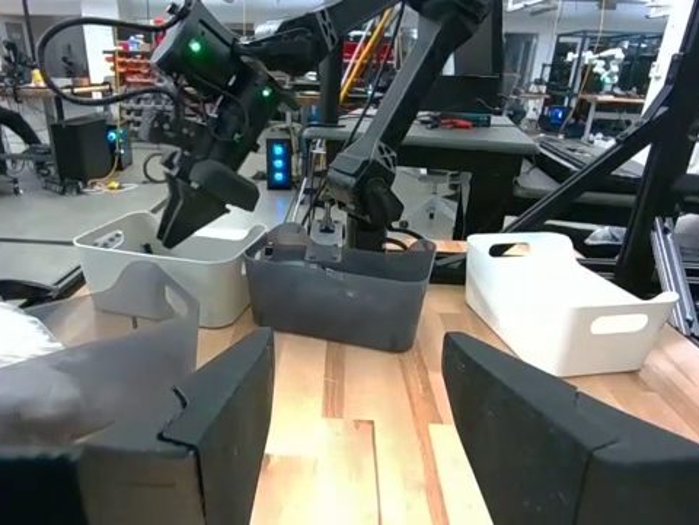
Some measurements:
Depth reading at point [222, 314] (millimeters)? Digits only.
499
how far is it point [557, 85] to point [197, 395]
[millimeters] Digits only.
5194
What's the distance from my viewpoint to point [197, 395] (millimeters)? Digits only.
71
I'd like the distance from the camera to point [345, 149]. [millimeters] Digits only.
679
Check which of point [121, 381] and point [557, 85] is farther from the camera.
point [557, 85]
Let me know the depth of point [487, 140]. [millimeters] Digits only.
920
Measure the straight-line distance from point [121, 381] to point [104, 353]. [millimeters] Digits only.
31
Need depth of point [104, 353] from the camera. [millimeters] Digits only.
335
